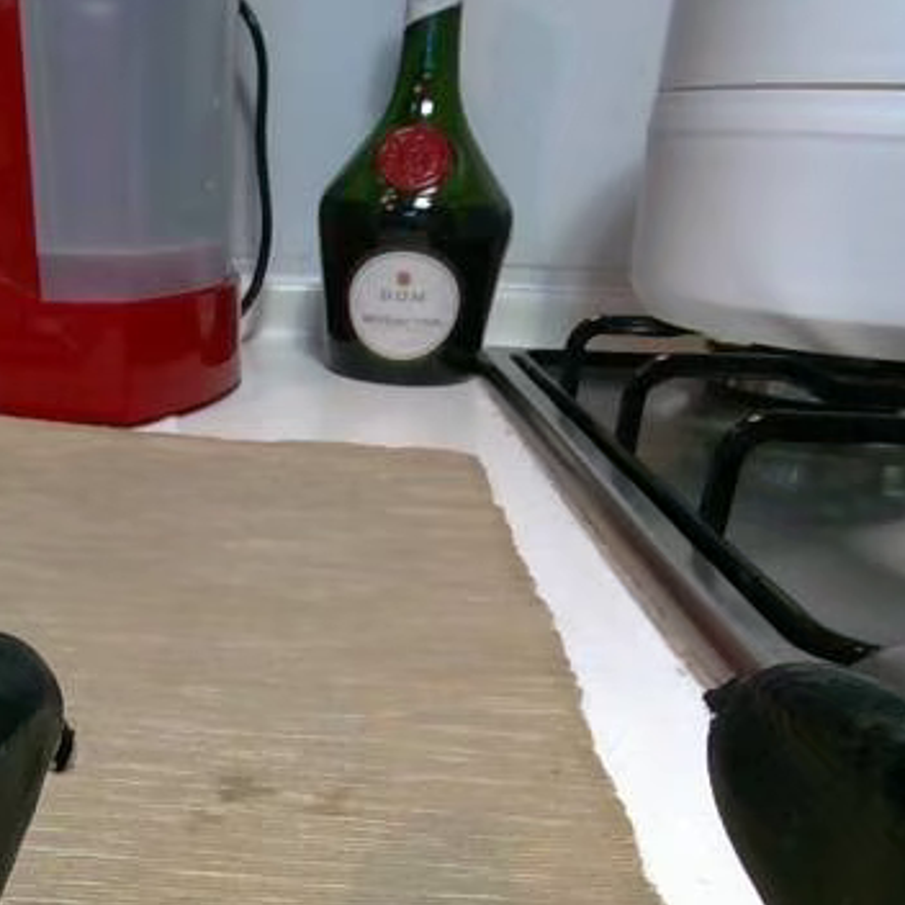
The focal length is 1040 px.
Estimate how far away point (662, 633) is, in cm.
25.5
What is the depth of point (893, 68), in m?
0.359
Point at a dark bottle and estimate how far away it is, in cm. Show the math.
Position in the image: (415, 214)
Edge pixels: (330, 186), (497, 186)
Size in pixels = 497 - 330 = 167 px
True size ≈ 8.1 cm
Depth = focal length × true size / size in pixels = 1040 × 8.1 / 167 = 50.4 cm
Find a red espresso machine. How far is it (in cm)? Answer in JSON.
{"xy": [50, 129], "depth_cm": 38.4}
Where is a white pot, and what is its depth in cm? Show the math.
Position in the image: (872, 222)
Edge pixels: (875, 355), (884, 90)
Size in pixels = √((884 - 875)² + (355 - 90)²) = 265 px
True size ≈ 9.3 cm
Depth = focal length × true size / size in pixels = 1040 × 9.3 / 265 = 36.5 cm
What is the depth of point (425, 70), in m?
0.491
